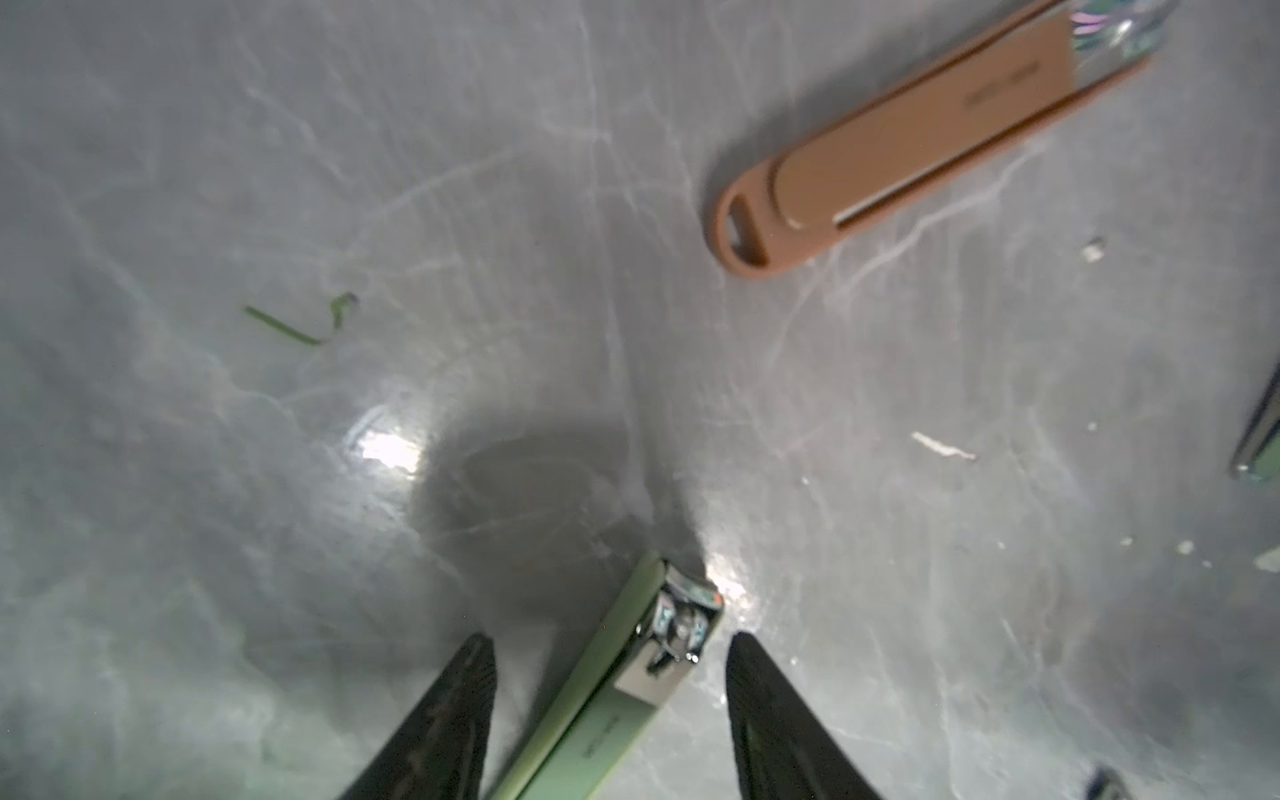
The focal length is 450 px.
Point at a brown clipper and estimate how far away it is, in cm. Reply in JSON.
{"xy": [901, 145], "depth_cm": 8.0}
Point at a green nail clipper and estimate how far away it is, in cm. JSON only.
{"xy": [602, 727], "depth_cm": 9.9}
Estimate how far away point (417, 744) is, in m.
0.065
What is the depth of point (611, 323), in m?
0.087
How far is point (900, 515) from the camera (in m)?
0.107
